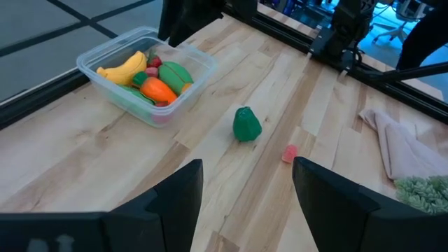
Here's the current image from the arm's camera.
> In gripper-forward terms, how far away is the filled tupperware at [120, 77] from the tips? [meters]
It's 0.289m.
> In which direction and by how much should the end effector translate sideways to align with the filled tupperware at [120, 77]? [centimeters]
I'd say 19.0cm to the left.
